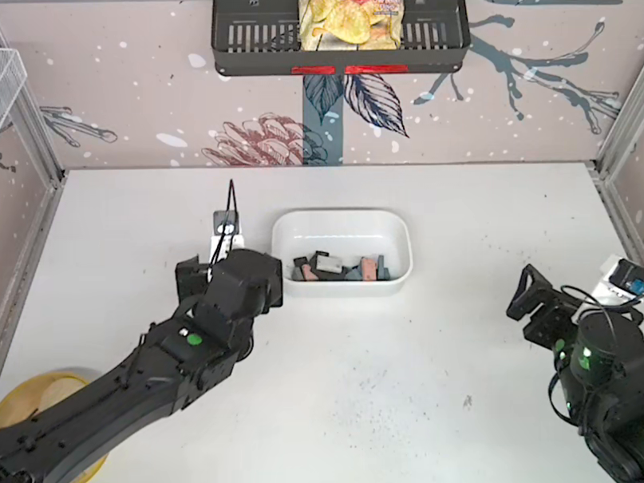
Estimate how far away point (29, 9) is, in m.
0.999
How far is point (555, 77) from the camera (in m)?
1.148
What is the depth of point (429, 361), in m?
0.952
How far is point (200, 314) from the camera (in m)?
0.639
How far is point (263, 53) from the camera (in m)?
0.942
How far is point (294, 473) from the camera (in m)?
0.839
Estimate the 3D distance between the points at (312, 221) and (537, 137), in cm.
54.1
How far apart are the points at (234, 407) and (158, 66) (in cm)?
63.2
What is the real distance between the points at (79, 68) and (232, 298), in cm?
70.2
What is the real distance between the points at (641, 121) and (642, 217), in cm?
19.1
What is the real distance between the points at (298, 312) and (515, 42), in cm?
64.2
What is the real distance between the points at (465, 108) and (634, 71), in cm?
31.9
